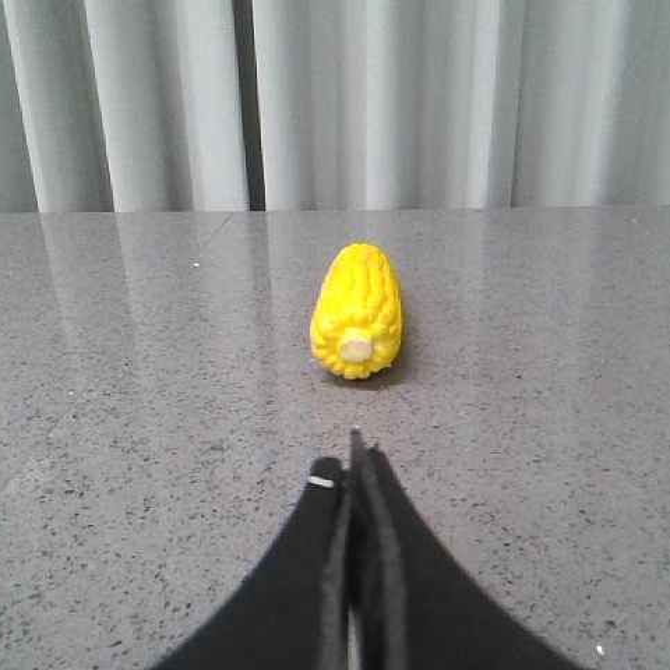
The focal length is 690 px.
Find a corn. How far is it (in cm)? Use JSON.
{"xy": [358, 311], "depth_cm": 35.8}
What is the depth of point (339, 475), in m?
0.10
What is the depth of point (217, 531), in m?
0.26
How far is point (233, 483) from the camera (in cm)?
29.0
